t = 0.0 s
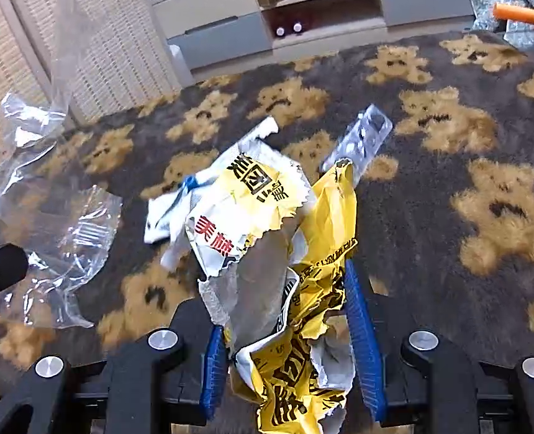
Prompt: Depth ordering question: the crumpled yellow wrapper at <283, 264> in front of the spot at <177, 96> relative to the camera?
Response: yes

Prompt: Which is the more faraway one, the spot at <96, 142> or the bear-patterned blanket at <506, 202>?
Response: the spot at <96, 142>

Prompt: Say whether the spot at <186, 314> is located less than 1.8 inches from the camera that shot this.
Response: no

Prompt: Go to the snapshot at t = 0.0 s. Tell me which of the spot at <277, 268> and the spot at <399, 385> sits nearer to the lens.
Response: the spot at <399, 385>

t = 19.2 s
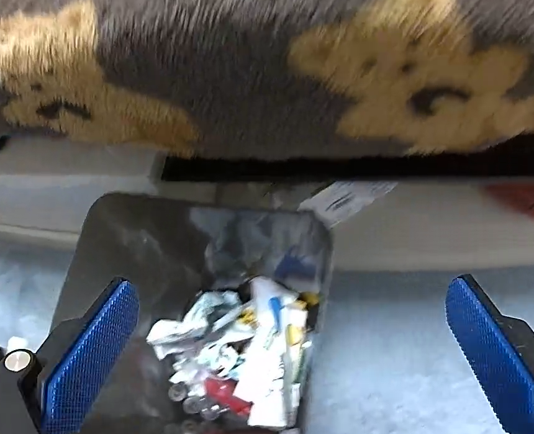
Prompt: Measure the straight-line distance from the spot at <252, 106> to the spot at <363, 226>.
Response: 11.6 inches

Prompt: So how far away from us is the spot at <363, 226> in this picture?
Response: 17.3 inches

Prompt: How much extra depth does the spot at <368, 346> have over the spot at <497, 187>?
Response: 2.5 inches

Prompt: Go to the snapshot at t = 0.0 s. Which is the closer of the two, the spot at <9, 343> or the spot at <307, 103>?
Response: the spot at <9, 343>

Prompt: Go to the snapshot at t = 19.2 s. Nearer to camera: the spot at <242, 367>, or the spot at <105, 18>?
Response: the spot at <105, 18>

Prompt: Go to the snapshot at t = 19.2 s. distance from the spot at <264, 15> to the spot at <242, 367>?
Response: 14.4 inches

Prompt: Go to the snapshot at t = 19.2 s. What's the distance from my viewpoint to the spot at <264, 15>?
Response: 5.1 inches

